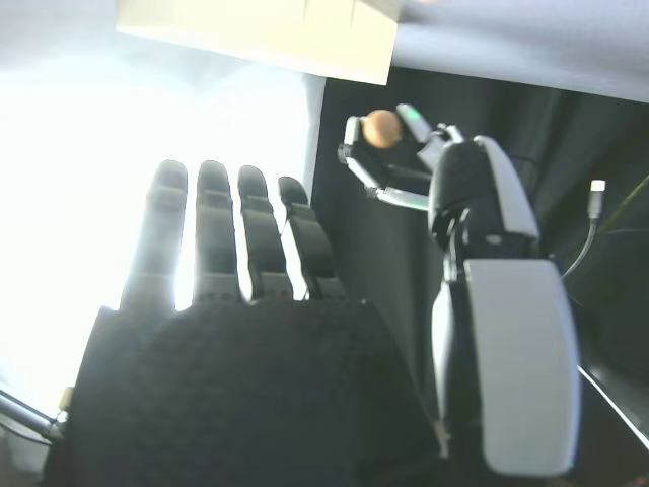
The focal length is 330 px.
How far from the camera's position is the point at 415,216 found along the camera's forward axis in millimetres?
856

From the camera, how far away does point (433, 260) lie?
85.4 centimetres

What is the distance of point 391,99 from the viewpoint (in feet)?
2.770
